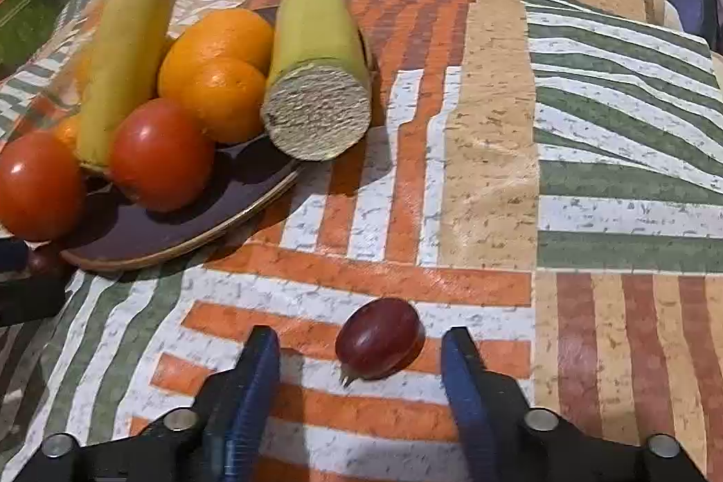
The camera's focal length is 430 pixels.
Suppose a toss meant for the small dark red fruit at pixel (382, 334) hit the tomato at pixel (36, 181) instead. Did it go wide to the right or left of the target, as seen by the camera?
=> left
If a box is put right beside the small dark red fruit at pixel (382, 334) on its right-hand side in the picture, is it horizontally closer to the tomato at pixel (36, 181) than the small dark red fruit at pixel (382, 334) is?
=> no
